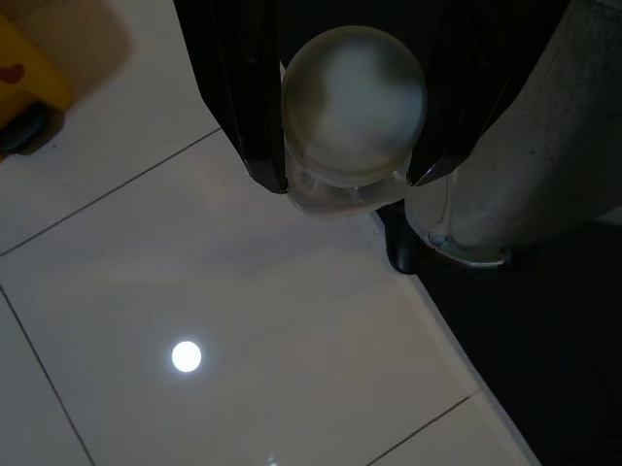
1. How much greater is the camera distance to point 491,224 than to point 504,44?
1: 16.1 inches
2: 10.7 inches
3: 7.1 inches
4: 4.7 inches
4
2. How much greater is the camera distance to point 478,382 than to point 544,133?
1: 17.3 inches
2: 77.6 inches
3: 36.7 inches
1
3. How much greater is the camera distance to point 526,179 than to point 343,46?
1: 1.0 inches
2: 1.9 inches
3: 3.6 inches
2
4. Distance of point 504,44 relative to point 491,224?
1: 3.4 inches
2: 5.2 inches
2
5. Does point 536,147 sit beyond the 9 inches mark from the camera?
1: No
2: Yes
1
